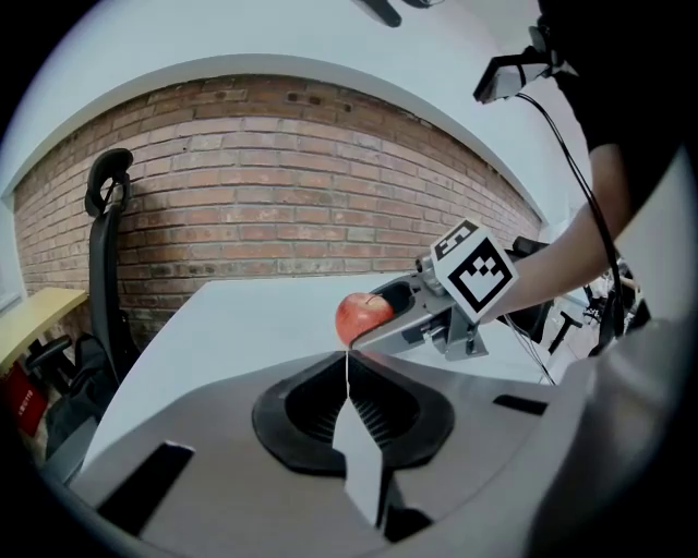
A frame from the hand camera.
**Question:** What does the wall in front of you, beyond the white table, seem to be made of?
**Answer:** Reddish bricks

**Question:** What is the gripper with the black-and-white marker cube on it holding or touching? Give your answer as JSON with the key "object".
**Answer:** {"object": "apple"}

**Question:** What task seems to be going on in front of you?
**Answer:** Handling an apple with a gripper

**Question:** what is distance of the point at (466, 282) to the camera
Answer in a sentence.
**Answer:** In camera coordinates, the point at (466, 282) has a depth of 0.127 metres.

**Question:** The apple seen at (360, 317) is less than 0.3 metres from camera, true?
**Answer:** yes

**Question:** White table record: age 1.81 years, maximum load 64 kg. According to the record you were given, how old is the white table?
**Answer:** 1.81 years

